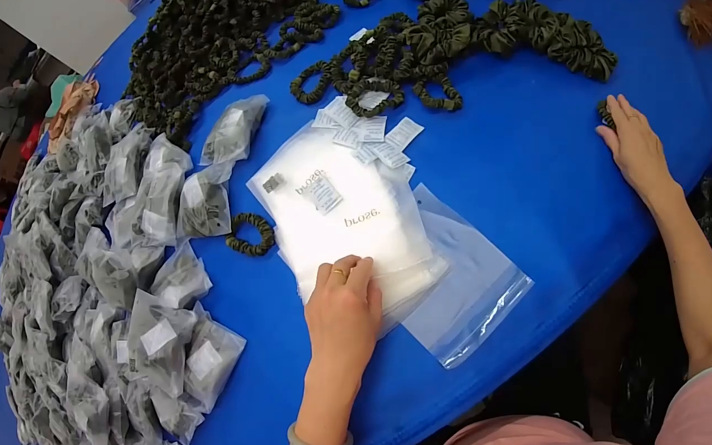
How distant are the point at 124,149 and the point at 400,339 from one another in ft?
1.90

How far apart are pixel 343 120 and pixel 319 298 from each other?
256mm

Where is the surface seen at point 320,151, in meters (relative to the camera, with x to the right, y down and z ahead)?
(-0.050, -0.099, 0.464)

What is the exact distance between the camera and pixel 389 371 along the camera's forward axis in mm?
359

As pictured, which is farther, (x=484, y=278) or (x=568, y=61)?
(x=568, y=61)

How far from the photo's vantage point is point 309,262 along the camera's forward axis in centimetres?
41.6

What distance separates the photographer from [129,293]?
0.43 m

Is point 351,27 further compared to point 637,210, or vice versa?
point 351,27

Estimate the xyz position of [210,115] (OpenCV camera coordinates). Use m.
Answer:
(-0.274, -0.205, 0.578)

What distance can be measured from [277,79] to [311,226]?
0.29 m

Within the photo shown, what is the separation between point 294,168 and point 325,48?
0.24 metres

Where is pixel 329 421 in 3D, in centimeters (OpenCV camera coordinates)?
(-2.9, 19.2, 29.1)

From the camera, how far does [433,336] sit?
355 mm

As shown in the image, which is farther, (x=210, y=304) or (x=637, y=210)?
(x=210, y=304)

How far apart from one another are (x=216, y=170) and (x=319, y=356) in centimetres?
31.7

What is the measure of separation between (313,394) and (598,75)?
0.57 m

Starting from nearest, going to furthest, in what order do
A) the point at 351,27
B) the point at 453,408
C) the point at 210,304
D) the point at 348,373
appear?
the point at 348,373, the point at 453,408, the point at 210,304, the point at 351,27

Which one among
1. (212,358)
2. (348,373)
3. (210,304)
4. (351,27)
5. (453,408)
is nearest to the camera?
(348,373)

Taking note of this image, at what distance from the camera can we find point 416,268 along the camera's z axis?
0.37m

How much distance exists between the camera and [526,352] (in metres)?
0.33

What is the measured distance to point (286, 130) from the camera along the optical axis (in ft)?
1.64

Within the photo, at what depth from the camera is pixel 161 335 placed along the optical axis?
0.37 meters

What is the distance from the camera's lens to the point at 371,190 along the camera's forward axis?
1.381 ft
